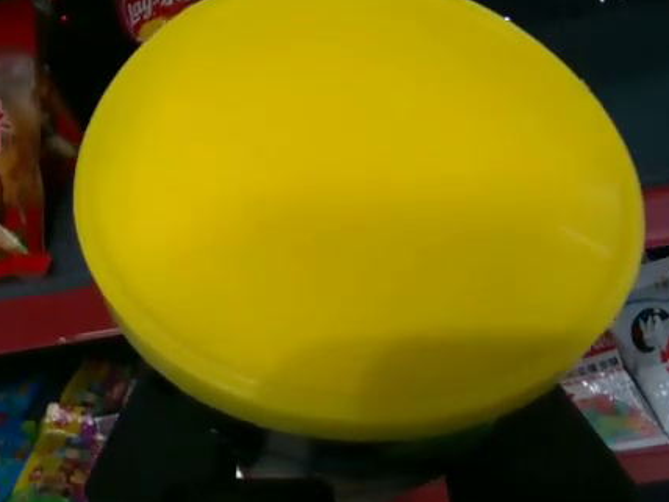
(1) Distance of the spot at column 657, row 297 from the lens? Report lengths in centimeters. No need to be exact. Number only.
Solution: 73
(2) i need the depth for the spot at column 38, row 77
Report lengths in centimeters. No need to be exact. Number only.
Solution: 46
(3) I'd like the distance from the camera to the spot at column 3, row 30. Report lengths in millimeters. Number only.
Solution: 445
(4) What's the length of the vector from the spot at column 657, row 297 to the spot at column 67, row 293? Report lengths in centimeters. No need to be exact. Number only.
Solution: 74
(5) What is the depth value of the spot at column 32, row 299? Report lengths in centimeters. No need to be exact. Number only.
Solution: 36
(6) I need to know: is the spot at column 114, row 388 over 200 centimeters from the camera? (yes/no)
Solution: no
